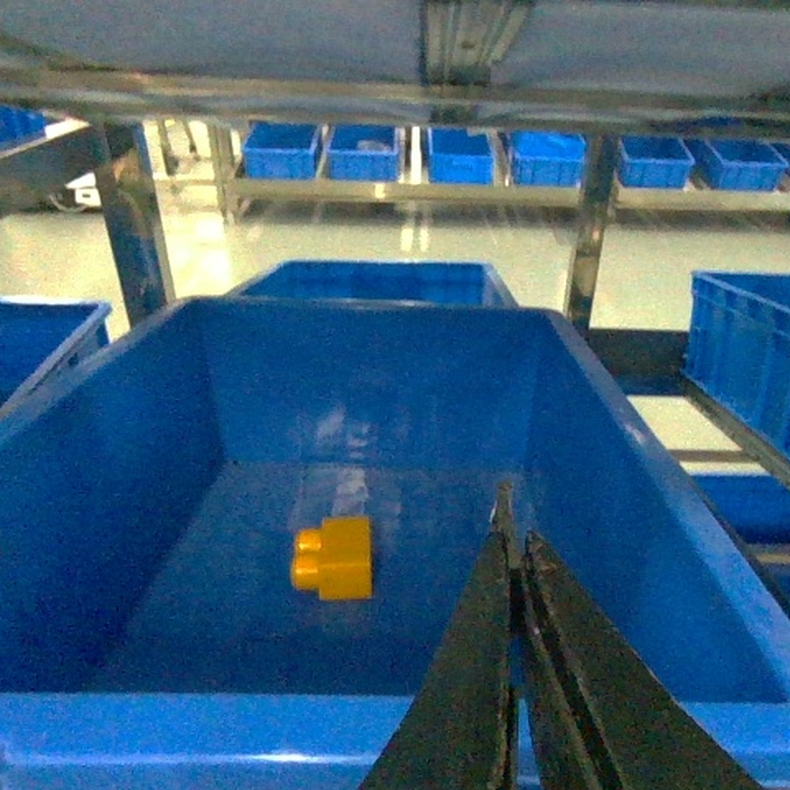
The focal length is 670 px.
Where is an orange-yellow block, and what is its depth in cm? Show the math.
Pixel: (333, 555)
Endpoints: (293, 558), (372, 558)
Apparent size = 372 - 293 = 79 px
True size ≈ 5.9 cm
Depth = focal length × true size / apparent size = 670 × 5.9 / 79 = 50.0 cm
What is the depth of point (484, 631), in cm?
7.6
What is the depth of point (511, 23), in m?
0.257
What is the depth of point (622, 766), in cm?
6.1
